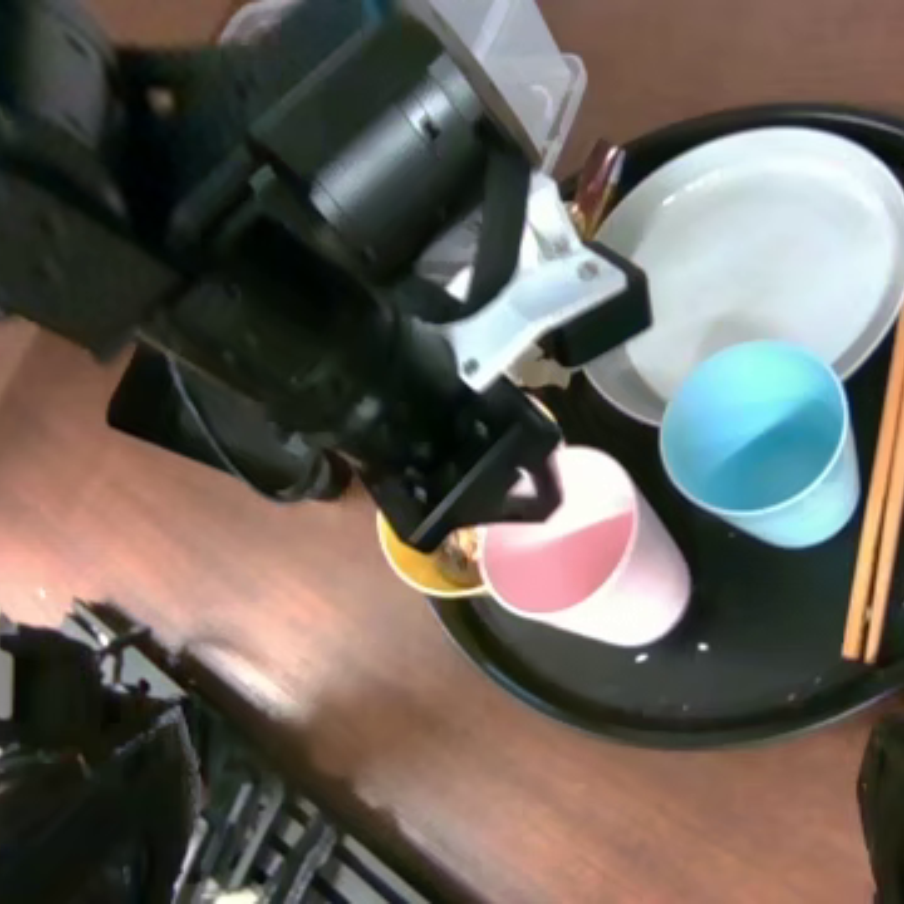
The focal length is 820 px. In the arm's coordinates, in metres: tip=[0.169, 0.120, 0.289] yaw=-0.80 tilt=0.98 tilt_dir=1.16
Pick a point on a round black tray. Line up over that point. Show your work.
Round black tray: at (742, 679)
Going straight down, the gripper lands at: (882, 814)
Gap right in the image ≈ -0.052 m
Gap up in the image ≈ 0.059 m
Image right, in the arm's axes = (cos(yaw), sin(yaw)) = (cos(-0.80), sin(-0.80)) = (0.697, -0.717)
Image up, in the arm's axes = (-sin(yaw), cos(yaw)) = (0.717, 0.697)
Move = gap right × image right + gap up × image up = -0.052 × (0.697, -0.717) + 0.059 × (0.717, 0.697) = (0.006, 0.078) m
Target = tip + move = (0.169, 0.120) + (0.006, 0.078) = (0.175, 0.198) m
Length of the move = √(0.006² + 0.078²) = 0.078 m
Lined up already (within 0.02 m)? 0.078 ≥ 0.02, so no
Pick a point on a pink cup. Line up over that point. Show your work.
Pink cup: at (586, 568)
Going straight down, the gripper lands at: (882, 814)
Gap right in the image ≈ -0.098 m
Gap up in the image ≈ 0.100 m
Image right, in the arm's axes = (cos(yaw), sin(yaw)) = (cos(-0.80), sin(-0.80)) = (0.697, -0.717)
Image up, in the arm's axes = (-sin(yaw), cos(yaw)) = (0.717, 0.697)
Move = gap right × image right + gap up × image up = -0.098 × (0.697, -0.717) + 0.100 × (0.717, 0.697) = (0.003, 0.140) m
Target = tip + move = (0.169, 0.120) + (0.003, 0.140) = (0.172, 0.260) m
Length of the move = √(0.003² + 0.140²) = 0.140 m
Lined up already (within 0.02 m)? 0.140 ≥ 0.02, so no
